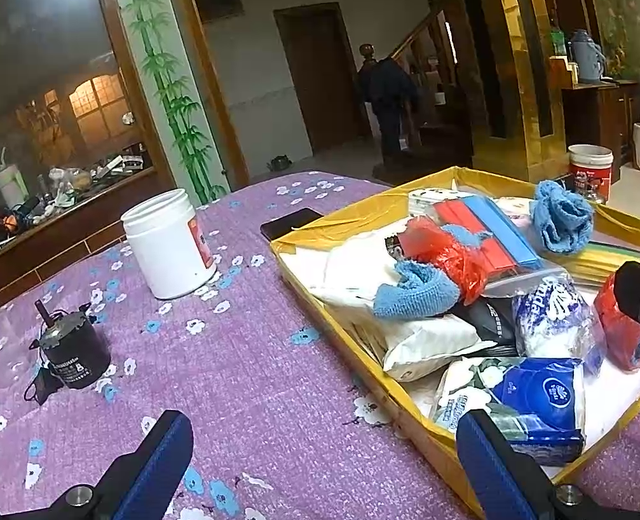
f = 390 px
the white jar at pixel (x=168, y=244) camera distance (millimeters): 397
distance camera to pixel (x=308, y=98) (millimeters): 4773
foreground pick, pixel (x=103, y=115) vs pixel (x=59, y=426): pixel (x=59, y=426)
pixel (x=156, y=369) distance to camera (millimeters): 293
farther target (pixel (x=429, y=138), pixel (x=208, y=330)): pixel (x=429, y=138)
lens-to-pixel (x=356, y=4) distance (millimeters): 4430
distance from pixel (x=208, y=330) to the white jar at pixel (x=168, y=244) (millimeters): 120
